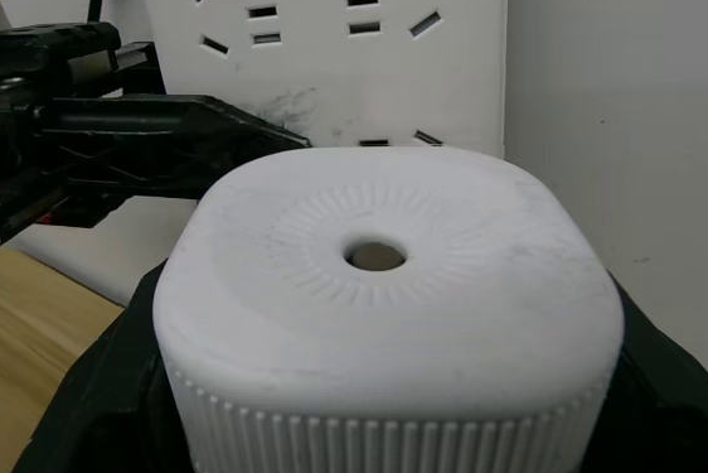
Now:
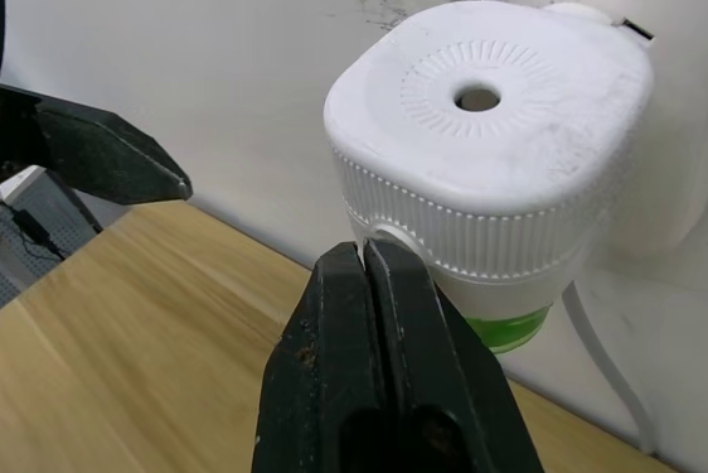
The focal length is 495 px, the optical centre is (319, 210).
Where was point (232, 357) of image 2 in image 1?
hidden
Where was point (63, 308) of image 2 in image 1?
out of view
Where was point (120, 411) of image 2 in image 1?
out of view
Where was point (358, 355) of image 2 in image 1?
on the gripper
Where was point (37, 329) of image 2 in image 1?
out of view
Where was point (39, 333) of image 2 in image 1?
out of view
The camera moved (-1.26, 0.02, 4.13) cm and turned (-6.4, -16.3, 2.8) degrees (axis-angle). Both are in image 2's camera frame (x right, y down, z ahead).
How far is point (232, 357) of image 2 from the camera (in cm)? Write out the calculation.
Same point in image 1: hidden, so can't triangulate
Depth by eye ≈ 39.1 cm
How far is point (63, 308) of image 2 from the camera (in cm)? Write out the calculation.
Same point in image 1: out of view, so can't triangulate
Depth by eye ≈ 50.4 cm
